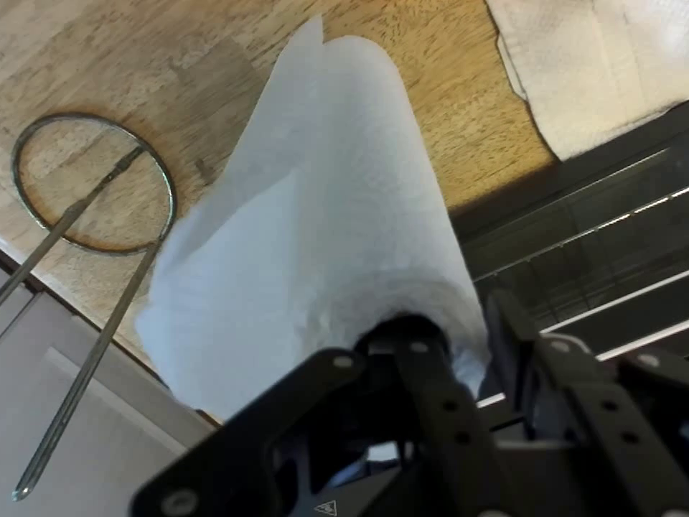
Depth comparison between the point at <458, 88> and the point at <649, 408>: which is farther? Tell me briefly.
The point at <458, 88>.

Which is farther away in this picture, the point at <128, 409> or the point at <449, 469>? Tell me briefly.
The more distant is the point at <128, 409>.

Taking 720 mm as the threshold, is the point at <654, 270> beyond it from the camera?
Nope

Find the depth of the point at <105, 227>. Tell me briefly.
Maybe 460 mm.

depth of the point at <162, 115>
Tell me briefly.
Roughly 402 mm.

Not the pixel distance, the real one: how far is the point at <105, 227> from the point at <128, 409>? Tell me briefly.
They're about 1526 mm apart.

